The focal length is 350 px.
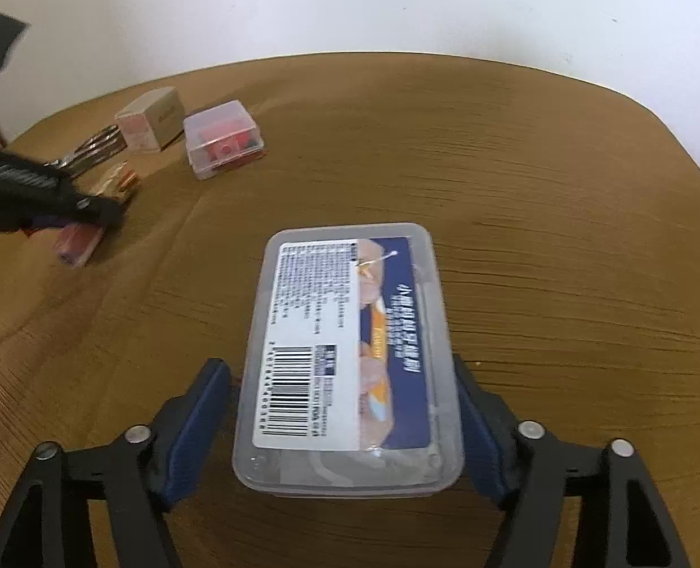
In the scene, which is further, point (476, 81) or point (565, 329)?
point (476, 81)

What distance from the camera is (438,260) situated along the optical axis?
0.508ft

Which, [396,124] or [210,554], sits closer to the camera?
[210,554]

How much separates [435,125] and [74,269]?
0.267 meters

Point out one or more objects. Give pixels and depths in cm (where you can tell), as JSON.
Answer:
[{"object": "clear floss-pick box", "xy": [346, 318]}, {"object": "lip gloss", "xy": [79, 242], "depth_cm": 16.8}]

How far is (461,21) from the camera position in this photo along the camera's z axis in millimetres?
301

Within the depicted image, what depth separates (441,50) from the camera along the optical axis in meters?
0.333

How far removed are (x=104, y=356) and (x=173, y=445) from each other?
0.102 metres

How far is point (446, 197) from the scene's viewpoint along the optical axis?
179mm

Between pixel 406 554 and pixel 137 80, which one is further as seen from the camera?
pixel 137 80

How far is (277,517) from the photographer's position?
0.098 meters

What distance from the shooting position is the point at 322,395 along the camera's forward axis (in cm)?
10.1

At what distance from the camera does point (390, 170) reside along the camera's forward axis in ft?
0.643

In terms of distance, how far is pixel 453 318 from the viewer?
0.450 ft

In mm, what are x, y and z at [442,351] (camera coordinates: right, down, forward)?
(29, 21, 106)

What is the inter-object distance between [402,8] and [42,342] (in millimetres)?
460

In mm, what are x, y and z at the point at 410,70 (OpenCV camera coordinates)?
(65, -216, 302)

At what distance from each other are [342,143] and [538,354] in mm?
174
